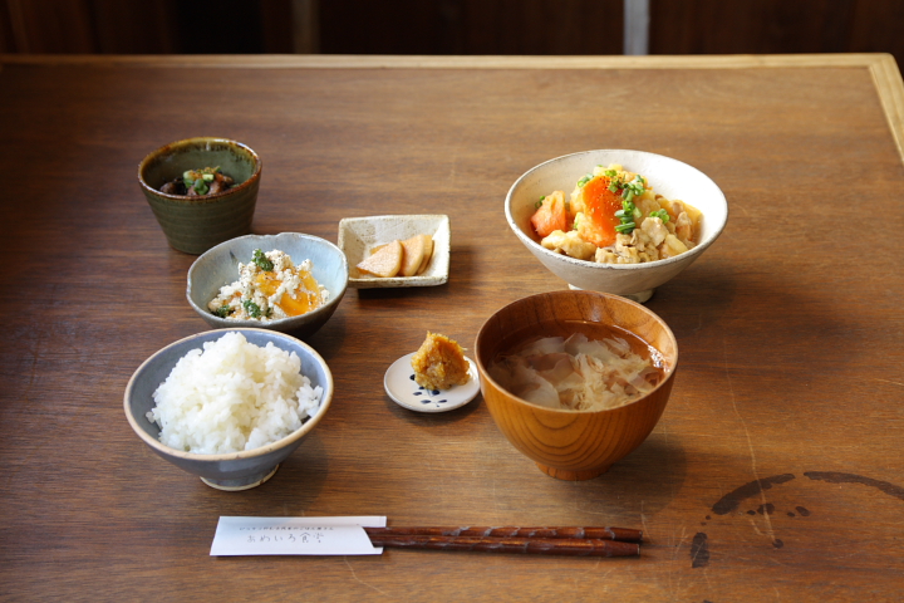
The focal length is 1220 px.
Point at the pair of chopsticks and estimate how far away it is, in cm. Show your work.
Location: (515, 539)
Endpoints: (369, 537), (638, 542)
Span in pixels = sqrt((638 - 369)^2 + (542 - 537)^2) = 269 px
Real span ≈ 14.9 cm
Distance from the camera = focal length * real span / span in pixels = 1220 * 14.9 / 269 = 67.6 cm
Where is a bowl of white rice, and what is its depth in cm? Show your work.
Location: (230, 403)
Endpoints: (127, 416), (330, 388)
Span in pixels = sqrt((330 - 127)^2 + (416 - 388)^2) = 205 px
Real span ≈ 11.8 cm
Distance from the camera = focal length * real span / span in pixels = 1220 * 11.8 / 205 = 70.2 cm
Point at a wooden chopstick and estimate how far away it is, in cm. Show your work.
Location: (512, 533)
Endpoints: (364, 528), (640, 533)
Span in pixels = sqrt((640 - 364)^2 + (533 - 528)^2) = 276 px
Real span ≈ 15.3 cm
Distance from the camera = focal length * real span / span in pixels = 1220 * 15.3 / 276 = 67.6 cm
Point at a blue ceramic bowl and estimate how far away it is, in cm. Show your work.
Location: (232, 461)
Endpoints: (127, 413), (328, 408)
Span in pixels = sqrt((328 - 127)^2 + (413 - 408)^2) = 201 px
Real span ≈ 11.5 cm
Distance from the camera = focal length * real span / span in pixels = 1220 * 11.5 / 201 = 69.8 cm
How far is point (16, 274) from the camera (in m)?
0.914
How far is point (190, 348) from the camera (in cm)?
74.9
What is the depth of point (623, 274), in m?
0.788
